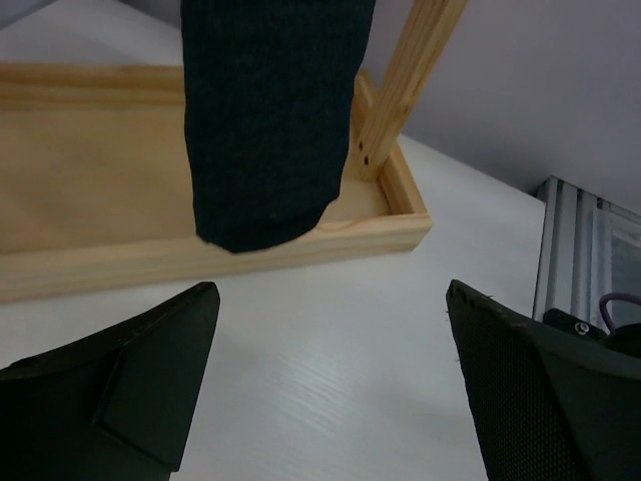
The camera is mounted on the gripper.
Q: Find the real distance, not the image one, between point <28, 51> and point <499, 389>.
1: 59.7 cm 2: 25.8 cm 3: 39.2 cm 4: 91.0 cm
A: 1
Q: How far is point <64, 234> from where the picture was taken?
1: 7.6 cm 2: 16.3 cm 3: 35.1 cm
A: 3
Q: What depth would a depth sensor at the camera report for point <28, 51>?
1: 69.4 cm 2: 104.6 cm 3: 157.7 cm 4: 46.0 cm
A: 4
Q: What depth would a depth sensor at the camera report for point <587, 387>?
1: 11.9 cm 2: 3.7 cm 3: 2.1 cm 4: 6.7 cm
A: 4
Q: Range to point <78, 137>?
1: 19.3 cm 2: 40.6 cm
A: 2
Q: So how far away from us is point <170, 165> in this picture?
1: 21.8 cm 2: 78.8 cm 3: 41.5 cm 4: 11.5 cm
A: 3
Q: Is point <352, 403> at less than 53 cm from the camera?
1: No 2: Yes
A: 2
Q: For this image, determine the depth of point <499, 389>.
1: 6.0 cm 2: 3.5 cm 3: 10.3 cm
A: 3
